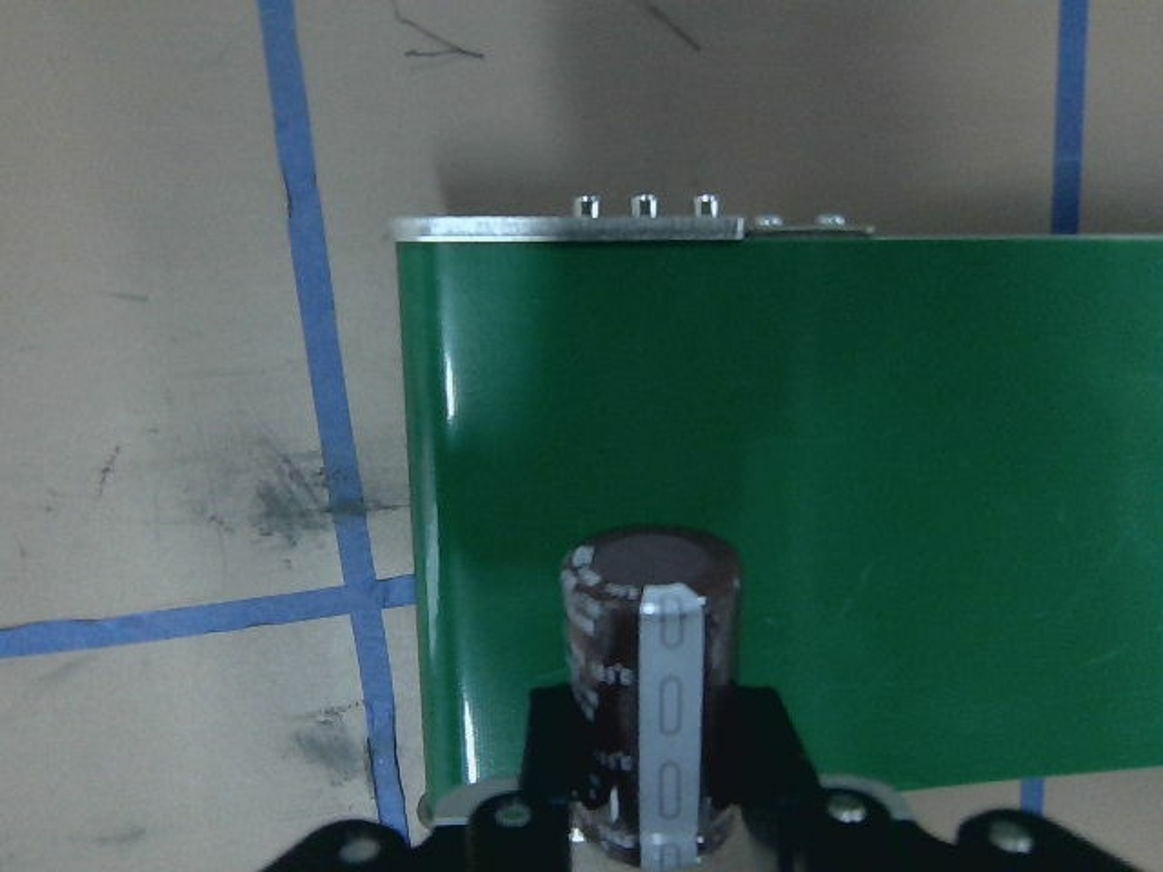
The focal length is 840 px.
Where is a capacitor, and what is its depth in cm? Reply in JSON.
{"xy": [651, 591], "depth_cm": 13.5}
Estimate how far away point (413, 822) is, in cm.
29.8
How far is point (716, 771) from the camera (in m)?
0.143
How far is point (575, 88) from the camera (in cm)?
25.4
